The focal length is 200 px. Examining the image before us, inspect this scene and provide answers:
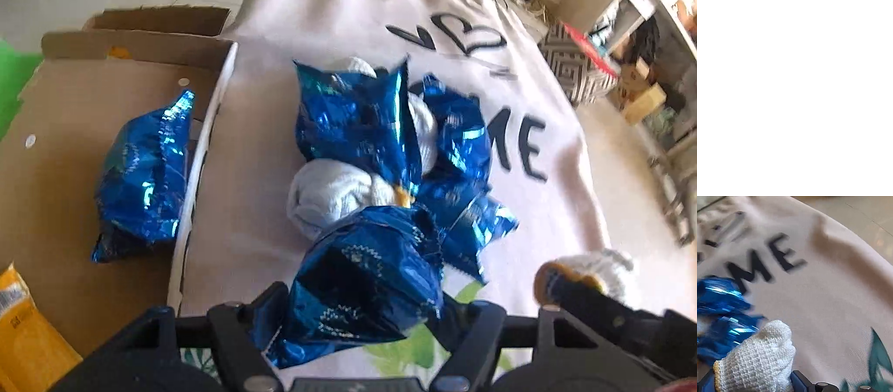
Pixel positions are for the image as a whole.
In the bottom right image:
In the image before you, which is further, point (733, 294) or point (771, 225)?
point (771, 225)

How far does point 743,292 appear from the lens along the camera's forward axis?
32.8cm

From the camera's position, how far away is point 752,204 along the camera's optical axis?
465mm

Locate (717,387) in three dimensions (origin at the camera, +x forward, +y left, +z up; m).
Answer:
(0.103, 0.046, -0.057)

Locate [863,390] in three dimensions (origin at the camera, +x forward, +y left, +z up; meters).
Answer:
(0.085, -0.036, -0.045)

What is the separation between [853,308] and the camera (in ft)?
0.875

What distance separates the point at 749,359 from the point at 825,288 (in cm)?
20.5

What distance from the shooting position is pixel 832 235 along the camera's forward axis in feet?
1.141

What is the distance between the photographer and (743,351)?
0.381 feet

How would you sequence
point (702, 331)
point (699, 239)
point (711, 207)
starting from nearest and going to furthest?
point (702, 331)
point (699, 239)
point (711, 207)

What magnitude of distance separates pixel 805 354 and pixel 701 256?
28.6 cm

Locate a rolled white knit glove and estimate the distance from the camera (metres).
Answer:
(757, 364), 0.111 metres

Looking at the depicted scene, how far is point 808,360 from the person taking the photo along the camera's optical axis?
233mm

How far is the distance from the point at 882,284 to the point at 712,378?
10.18 inches

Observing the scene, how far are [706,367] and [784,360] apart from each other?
0.619 ft

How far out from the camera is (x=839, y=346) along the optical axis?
0.779 ft

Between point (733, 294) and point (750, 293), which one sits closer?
point (733, 294)

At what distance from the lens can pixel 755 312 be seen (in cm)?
29.7
